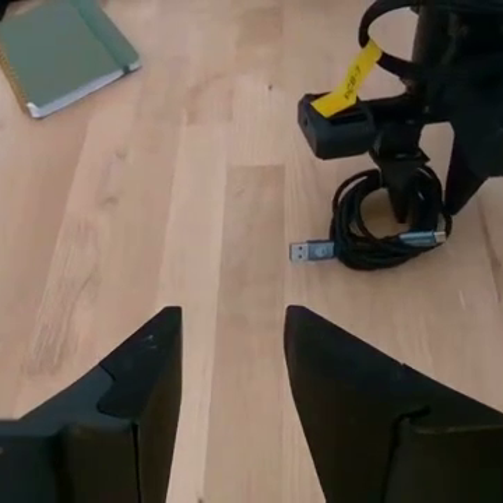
Projected onto the approach axis, the distance from the fingertips to the coil at pixel column 377, row 243 comes to 20.1 centimeters.
The TCP must translate sideways to align with the coil at pixel column 377, row 243, by 11.8 centimeters right.
